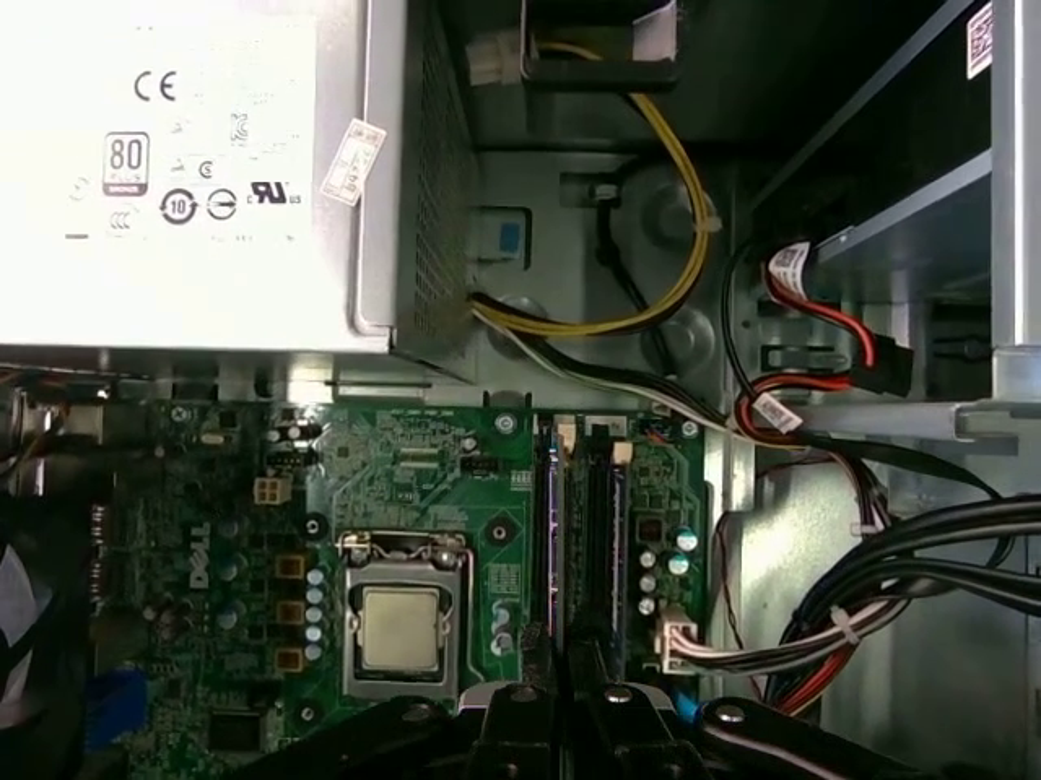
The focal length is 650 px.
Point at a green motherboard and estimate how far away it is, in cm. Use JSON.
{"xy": [319, 561], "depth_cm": 25.7}
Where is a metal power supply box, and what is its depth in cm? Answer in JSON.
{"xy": [239, 174], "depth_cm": 11.7}
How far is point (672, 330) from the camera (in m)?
0.265
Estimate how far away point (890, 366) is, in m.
0.179
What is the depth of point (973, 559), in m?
0.184
